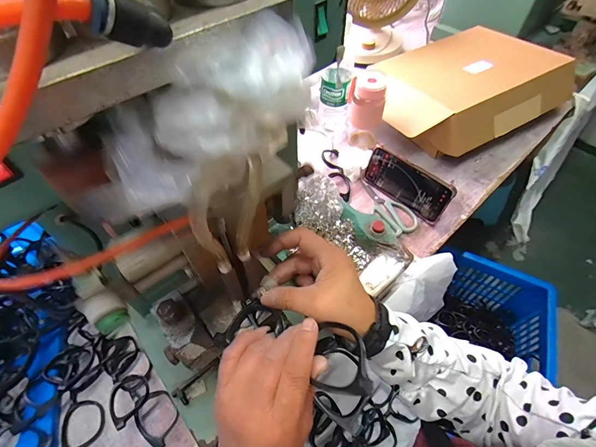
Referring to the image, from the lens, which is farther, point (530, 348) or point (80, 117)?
point (530, 348)

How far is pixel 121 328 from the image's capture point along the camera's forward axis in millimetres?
473

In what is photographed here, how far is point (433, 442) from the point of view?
1.531ft

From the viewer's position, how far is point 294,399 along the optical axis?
8.56 inches

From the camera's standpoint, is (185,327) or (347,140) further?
(347,140)

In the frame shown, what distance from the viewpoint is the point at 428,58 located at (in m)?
1.049

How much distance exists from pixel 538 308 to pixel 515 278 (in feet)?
0.295

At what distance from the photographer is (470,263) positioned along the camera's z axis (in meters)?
0.946

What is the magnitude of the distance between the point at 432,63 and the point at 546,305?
2.652 feet

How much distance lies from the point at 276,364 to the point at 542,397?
9.73 inches

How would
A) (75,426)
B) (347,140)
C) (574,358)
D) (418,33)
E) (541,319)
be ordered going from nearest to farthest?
1. (75,426)
2. (347,140)
3. (541,319)
4. (418,33)
5. (574,358)

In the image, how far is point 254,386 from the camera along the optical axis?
8.93 inches

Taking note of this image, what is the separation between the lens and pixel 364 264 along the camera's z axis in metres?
0.477

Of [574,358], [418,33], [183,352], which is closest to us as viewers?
[183,352]

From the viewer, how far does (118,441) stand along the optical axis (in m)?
0.395

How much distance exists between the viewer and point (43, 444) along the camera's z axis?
1.235 feet

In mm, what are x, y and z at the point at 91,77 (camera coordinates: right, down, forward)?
(-69, -49, 107)

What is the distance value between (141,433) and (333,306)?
0.316 meters

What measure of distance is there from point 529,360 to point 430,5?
3.689ft

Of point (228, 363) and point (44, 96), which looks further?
point (228, 363)

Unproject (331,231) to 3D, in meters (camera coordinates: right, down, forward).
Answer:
(0.051, 0.012, 0.499)

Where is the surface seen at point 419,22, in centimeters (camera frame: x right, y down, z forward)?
(42.0, -69.2, 110.7)

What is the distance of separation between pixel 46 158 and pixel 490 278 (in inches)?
42.47
